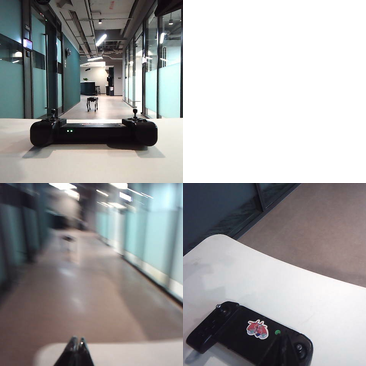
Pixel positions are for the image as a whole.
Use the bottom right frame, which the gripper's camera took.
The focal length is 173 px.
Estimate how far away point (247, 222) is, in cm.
183.1
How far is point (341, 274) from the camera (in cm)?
138.2
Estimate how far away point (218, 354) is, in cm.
33.2
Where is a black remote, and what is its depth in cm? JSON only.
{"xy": [233, 330], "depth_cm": 32.8}
